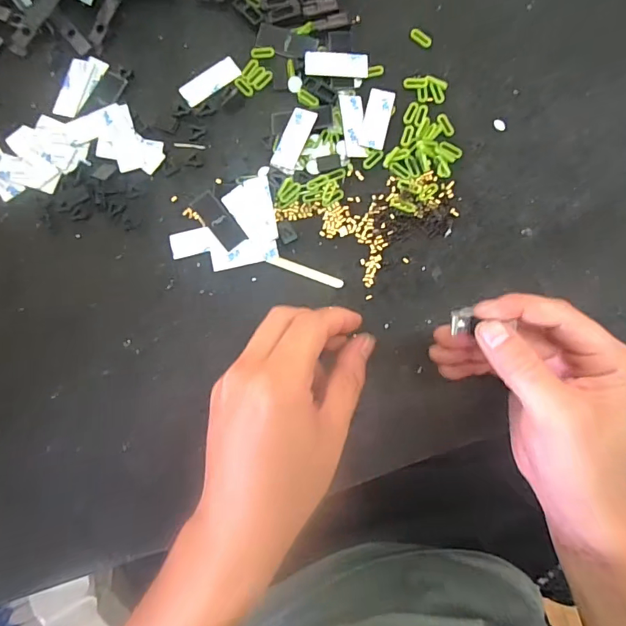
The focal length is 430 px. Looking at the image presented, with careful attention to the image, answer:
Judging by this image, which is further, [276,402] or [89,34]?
[89,34]

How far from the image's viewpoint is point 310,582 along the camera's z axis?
0.394 metres

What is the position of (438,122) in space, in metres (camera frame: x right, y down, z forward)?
(0.102, -0.156, 0.331)

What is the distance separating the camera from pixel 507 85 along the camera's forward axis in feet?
1.095

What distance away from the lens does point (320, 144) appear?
33.3cm

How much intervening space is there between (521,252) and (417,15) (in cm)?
21.7

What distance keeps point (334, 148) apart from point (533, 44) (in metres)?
0.189

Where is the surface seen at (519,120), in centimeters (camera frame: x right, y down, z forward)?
(16.8, -15.8, 33.2)

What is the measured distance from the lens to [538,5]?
0.333 m

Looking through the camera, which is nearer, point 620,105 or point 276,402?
point 276,402

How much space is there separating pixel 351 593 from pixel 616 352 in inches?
11.97

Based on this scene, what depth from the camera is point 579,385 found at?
9.58 inches

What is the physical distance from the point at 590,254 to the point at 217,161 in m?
0.303

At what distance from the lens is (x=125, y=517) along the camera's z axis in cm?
32.1

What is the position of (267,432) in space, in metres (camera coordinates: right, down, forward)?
(-0.023, 0.059, 0.223)

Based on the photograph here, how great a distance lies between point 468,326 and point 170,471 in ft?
0.764

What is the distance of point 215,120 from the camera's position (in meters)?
0.335

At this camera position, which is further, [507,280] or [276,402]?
[507,280]

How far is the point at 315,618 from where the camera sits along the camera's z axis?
0.385m

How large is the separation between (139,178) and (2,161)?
113 millimetres

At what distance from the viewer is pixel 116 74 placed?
1.099ft
